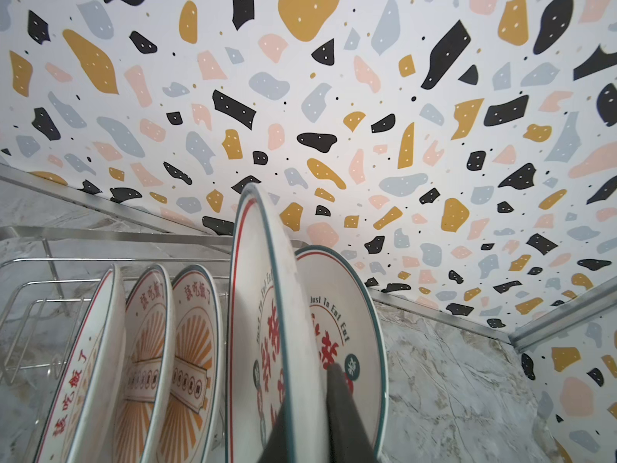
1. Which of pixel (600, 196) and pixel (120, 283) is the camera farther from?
pixel (600, 196)
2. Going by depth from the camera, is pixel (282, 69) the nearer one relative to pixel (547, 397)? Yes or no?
Yes
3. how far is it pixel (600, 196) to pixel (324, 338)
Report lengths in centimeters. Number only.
42.6
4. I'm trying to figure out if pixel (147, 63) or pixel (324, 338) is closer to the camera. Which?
pixel (324, 338)
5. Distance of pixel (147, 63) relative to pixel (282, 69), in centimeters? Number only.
15.3
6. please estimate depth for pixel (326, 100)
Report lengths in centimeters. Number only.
30.6
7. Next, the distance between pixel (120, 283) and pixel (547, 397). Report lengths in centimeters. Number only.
72.8
